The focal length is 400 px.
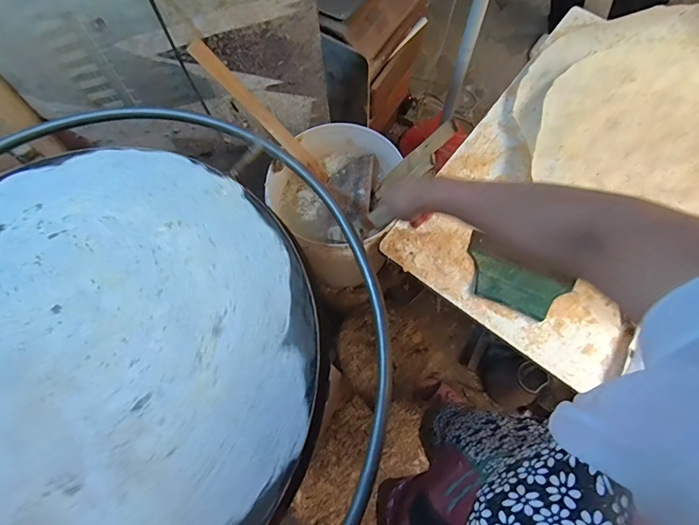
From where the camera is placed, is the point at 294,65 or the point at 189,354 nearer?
the point at 189,354

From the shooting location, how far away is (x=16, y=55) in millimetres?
739

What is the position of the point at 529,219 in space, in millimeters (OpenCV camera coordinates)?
(181, -43, 398)

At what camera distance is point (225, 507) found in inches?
17.70

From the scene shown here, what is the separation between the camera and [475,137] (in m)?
0.830

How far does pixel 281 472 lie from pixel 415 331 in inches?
28.21

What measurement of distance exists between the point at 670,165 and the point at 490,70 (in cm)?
113.9

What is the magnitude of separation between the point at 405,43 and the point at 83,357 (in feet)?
3.998

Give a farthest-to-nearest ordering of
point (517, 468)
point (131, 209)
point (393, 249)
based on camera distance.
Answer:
point (393, 249), point (131, 209), point (517, 468)

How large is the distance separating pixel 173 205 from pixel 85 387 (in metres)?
0.264

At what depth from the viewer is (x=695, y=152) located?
758 mm

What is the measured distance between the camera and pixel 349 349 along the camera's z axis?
111.2 cm

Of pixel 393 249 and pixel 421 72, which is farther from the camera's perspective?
pixel 421 72

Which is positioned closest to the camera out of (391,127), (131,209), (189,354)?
(189,354)

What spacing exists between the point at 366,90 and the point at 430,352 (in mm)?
761

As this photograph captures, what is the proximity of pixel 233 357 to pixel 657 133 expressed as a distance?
2.874ft

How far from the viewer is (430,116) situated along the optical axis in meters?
1.624

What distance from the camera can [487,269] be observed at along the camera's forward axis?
720 millimetres

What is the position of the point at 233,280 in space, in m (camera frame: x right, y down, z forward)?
(-0.157, 0.024, 0.540)

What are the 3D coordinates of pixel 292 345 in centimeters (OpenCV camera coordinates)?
(-7.4, 10.7, 50.9)

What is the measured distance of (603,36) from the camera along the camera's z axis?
84.8cm

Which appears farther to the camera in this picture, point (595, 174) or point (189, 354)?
point (595, 174)

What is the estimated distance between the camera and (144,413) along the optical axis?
0.482 m
